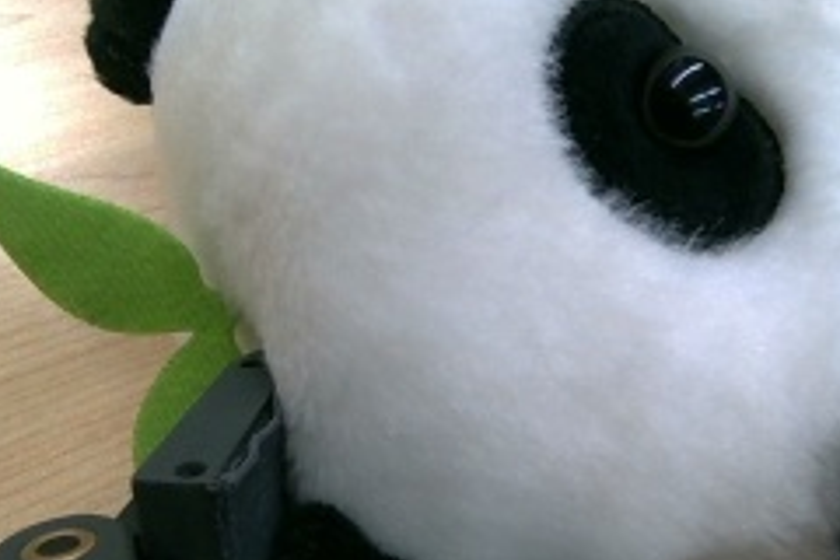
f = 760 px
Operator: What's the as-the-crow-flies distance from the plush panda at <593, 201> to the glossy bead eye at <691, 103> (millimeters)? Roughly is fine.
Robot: 17 millimeters
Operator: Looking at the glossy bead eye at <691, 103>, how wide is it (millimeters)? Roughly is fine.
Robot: 10 millimeters
